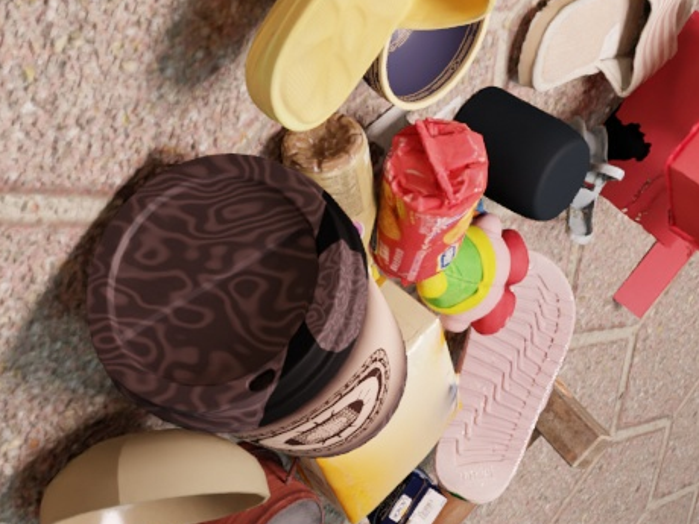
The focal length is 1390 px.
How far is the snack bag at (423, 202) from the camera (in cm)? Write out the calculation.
Edge pixels: (457, 122), (392, 280)
Actual size across the view ≈ 12.7 cm
Size in pixels = √((457 - 392)² + (280 - 122)²) = 171 px
Distance = focal length × actual size / size in pixels = 1390 × 12.7 / 171 = 103.2 cm
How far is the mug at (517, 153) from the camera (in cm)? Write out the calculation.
Edge pixels: (454, 116), (583, 183)
Actual size across the view ≈ 12.0 cm
Size in pixels = √((583 - 454)² + (183 - 116)²) = 145 px
Distance = focal length × actual size / size in pixels = 1390 × 12.0 / 145 = 115.0 cm
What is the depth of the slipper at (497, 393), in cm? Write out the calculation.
Edge pixels: (548, 258), (455, 496)
Actual size across the view ≈ 23.5 cm
Size in pixels = √((548 - 455)² + (496 - 258)²) = 256 px
Distance = focal length × actual size / size in pixels = 1390 × 23.5 / 256 = 127.6 cm
